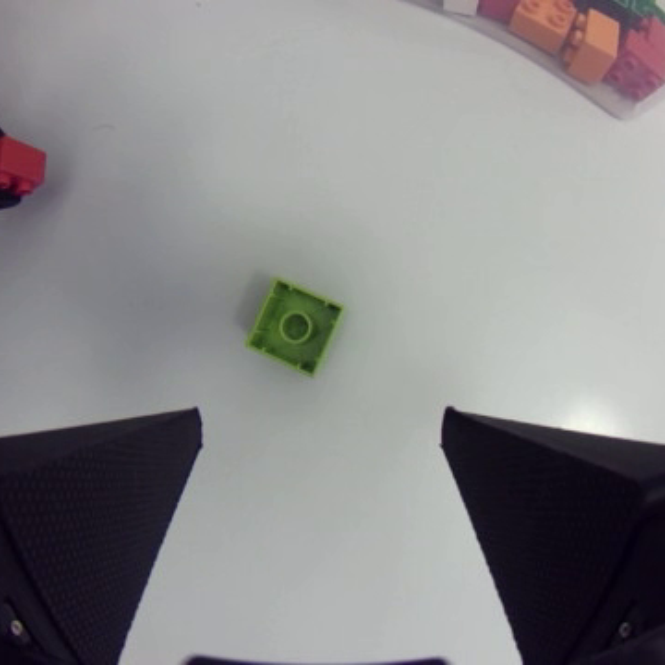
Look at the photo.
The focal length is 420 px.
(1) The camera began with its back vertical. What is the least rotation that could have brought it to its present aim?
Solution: 83 deg
